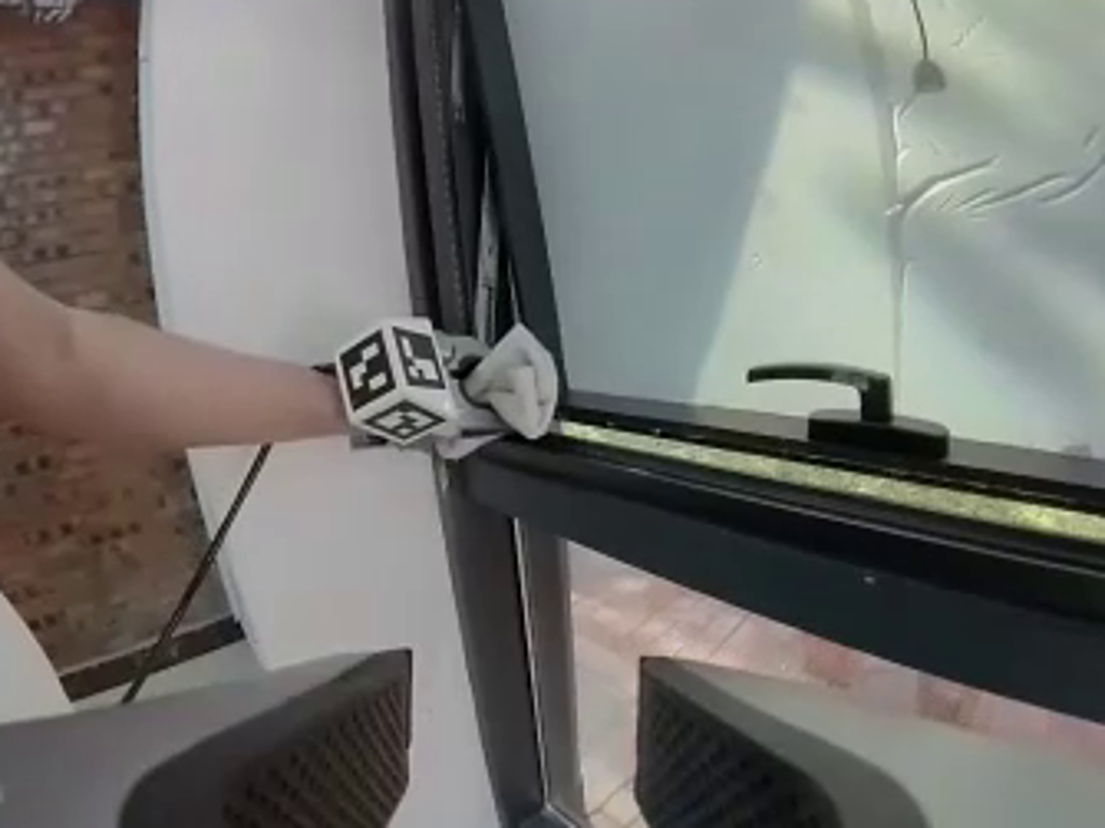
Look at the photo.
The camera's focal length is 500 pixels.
Question: Camera-to-cloth range? [centimetres]
Answer: 46.3 centimeters

Question: How wide is the cloth where the fingers would close on it? [centimetres]
Answer: 9.1 centimeters

